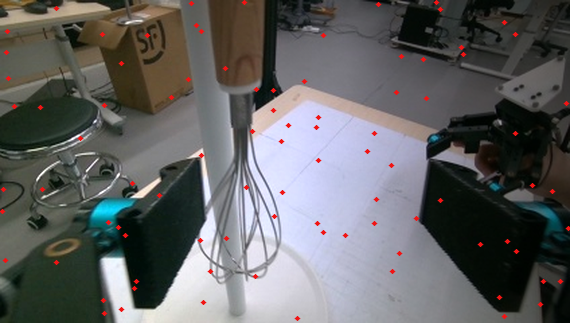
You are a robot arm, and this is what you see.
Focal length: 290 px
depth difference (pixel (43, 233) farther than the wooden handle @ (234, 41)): 994 mm
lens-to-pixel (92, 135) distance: 986 mm
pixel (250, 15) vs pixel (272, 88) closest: pixel (250, 15)
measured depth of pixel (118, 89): 1772 mm
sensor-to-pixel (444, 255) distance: 422 mm
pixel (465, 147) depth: 398 mm
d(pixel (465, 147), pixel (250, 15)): 392 mm
